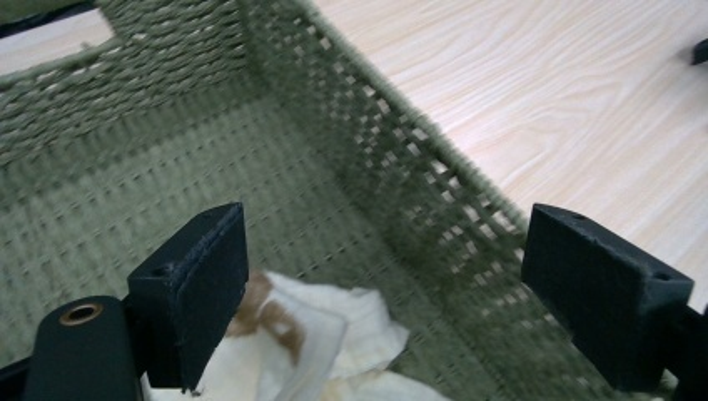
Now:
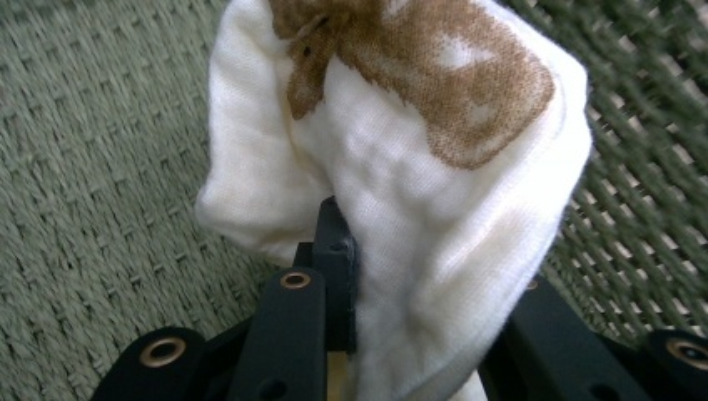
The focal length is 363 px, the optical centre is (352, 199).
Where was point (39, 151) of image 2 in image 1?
[65, 286]
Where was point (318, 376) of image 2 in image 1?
on the gripper
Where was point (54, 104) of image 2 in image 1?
[77, 248]
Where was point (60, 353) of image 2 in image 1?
out of view
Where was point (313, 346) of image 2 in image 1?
on the gripper
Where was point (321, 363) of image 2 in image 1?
on the gripper
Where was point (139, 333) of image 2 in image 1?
out of view
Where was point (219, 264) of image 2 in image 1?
hidden
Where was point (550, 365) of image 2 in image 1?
on the gripper
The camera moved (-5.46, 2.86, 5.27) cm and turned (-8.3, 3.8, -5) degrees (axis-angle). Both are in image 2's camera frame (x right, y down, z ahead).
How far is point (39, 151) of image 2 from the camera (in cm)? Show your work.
Same point in image 1: (65, 286)
Lens distortion: small
Corrected for the turn = (65, 286) rotated by (8.3, -3.8, 5) degrees = (25, 208)
Disparity in y = 208 - 151 = 57 px
Pixels from centre = 208 - 199 = 9 px
Depth = (focal length * move down - pixels from centre * move ahead) / disparity = (363 * 2.86 - 9 * 5.27) / 57 = (1038.18 - 47.43) / 57 = 990.75 / 57 = 17.4 cm
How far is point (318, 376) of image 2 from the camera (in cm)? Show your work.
Same point in image 1: it moves with the camera, so can't triangulate
Estimated depth ~ 5.1 cm
